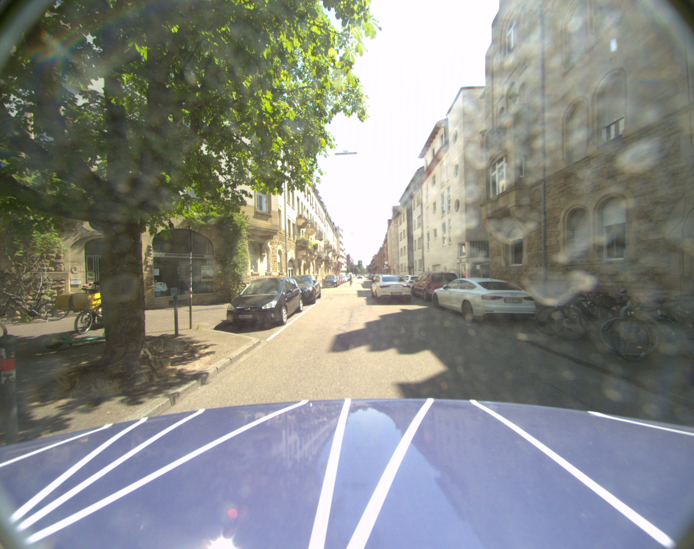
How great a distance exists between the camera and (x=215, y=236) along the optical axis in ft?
44.2

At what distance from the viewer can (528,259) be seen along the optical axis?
11.7 metres

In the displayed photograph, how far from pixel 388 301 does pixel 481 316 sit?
7.25 meters

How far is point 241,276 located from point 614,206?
52.4 ft

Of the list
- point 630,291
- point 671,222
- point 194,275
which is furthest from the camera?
point 194,275

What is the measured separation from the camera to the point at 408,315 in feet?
32.1

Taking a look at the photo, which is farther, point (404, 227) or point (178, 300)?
point (404, 227)

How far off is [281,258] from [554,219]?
19.2 meters

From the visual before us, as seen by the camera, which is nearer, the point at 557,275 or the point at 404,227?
the point at 557,275

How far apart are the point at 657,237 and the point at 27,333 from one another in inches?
719

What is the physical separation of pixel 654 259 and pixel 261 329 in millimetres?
11627

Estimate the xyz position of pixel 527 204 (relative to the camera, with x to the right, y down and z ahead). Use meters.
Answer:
(8.30, -3.35, 11.26)

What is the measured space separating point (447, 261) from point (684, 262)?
15.8 m

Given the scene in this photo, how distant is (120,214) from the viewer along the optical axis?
12.0ft

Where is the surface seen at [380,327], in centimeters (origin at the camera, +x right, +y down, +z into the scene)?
(102, 159, 777)

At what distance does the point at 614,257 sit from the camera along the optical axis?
9.96m

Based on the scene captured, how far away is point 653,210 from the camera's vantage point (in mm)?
6699

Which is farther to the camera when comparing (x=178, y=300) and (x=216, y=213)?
(x=178, y=300)

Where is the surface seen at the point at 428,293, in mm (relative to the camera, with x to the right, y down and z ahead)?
(4165, 852, 12600)

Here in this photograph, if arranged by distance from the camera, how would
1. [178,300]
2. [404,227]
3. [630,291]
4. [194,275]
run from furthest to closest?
[404,227] → [194,275] → [178,300] → [630,291]

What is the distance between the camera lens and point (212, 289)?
13766 millimetres

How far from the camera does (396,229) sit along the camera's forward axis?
47988 mm

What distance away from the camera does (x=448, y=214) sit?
21.3m
